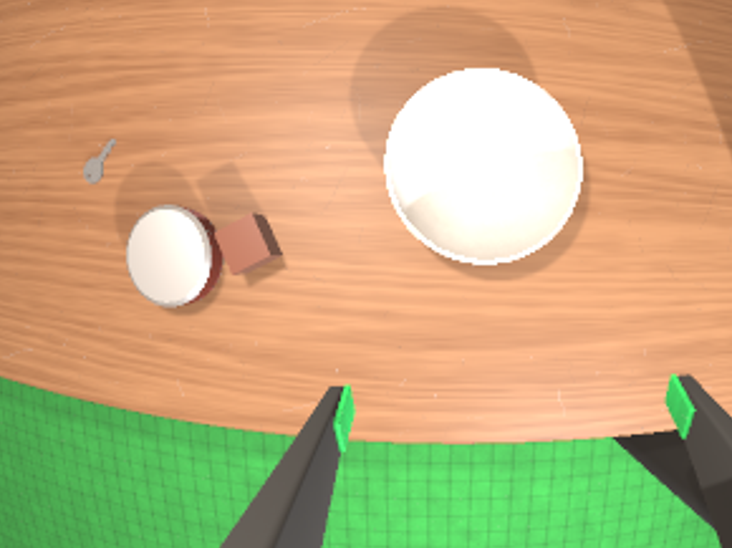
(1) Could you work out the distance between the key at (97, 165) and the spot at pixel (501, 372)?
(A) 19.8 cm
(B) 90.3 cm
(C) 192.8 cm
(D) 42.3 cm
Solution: D
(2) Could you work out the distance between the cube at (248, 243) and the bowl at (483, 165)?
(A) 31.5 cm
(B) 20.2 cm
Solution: B
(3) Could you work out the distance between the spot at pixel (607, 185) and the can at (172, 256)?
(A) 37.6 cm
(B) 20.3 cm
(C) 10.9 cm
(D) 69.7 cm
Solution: A
